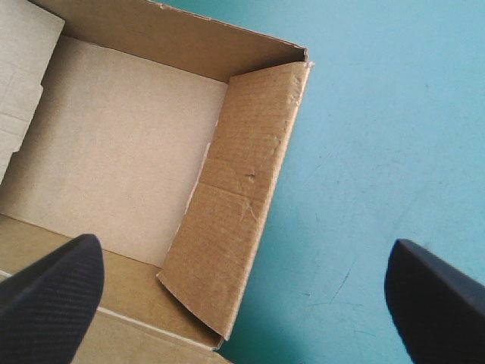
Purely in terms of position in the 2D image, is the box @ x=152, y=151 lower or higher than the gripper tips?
higher
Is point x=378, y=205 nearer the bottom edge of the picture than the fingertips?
no
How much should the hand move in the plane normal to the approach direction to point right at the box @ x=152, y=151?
left: 8.3 cm, down: 3.6 cm
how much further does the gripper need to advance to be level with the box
22.0 cm
